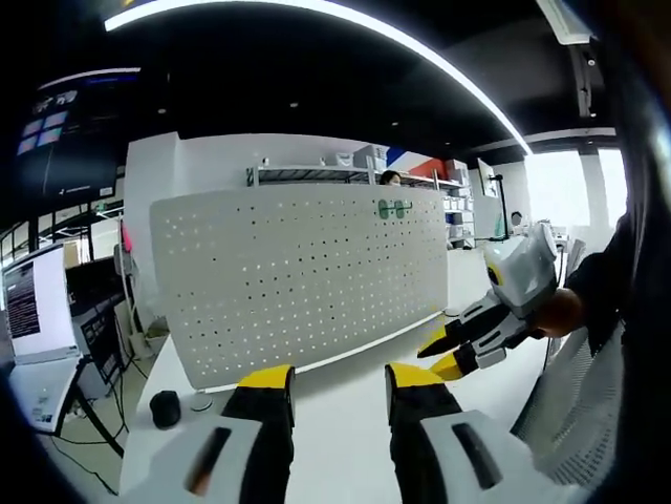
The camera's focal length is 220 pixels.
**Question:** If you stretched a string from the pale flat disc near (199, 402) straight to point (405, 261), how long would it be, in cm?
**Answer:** 55.1 cm

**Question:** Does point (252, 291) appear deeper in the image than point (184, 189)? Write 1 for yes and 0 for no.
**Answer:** 0

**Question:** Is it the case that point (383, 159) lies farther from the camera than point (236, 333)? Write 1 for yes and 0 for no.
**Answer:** 1

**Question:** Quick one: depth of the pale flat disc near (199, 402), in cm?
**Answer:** 29.4 cm

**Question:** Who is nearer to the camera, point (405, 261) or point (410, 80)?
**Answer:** Point (405, 261)

